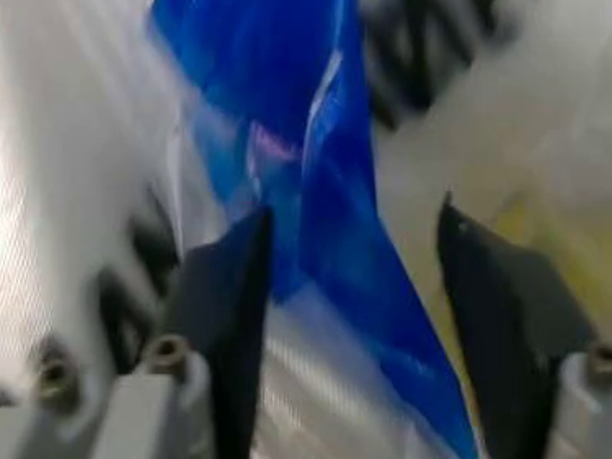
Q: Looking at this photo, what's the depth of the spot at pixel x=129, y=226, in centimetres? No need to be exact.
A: ~15 centimetres
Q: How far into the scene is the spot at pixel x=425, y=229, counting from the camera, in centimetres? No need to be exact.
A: ~18 centimetres
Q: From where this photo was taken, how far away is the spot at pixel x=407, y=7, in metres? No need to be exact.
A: ~0.15 metres
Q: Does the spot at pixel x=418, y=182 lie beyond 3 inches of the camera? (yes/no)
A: Yes
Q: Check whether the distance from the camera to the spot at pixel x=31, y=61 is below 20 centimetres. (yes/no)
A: Yes
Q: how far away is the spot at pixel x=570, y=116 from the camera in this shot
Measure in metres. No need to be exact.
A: ~0.18 metres
